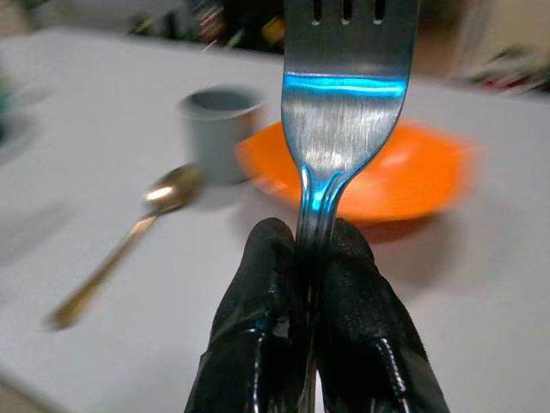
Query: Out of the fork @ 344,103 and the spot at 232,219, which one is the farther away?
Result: spot at 232,219
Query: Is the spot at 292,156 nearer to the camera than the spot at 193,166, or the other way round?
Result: spot at 292,156
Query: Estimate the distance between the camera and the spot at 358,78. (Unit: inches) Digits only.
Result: 3.8
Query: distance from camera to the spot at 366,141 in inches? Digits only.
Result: 3.8
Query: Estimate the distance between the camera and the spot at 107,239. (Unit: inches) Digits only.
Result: 12.2
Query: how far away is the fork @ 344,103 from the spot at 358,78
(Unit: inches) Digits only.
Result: 0.3
